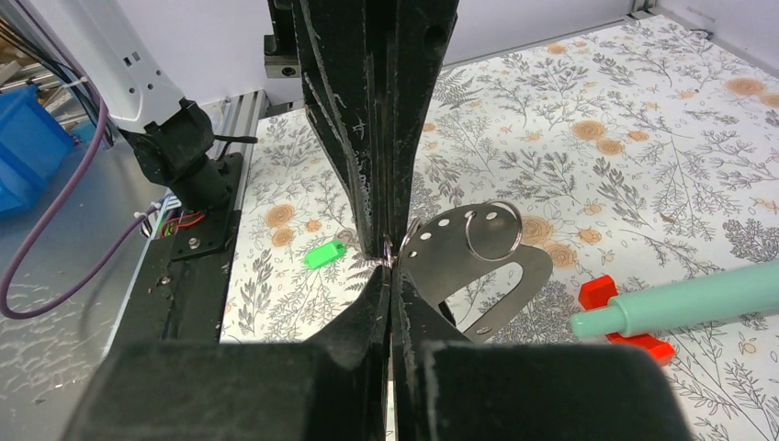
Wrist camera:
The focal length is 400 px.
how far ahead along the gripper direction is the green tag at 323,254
17.6 cm.
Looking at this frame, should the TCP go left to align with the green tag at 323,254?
Yes.
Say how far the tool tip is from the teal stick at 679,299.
26.5 cm.
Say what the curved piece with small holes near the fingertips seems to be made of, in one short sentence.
It seems to be made of metal.
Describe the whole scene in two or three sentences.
A black gripper reaches over a table covered with a white botanical-patterned surface, with a curved metal piece with holes close to its fingertips. A bright green tag, a red object and a teal stick-like object lie on the table. On the left are part of a white and black robot arm, some cables and a blue container.
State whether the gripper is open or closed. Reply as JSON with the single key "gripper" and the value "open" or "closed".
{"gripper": "closed"}
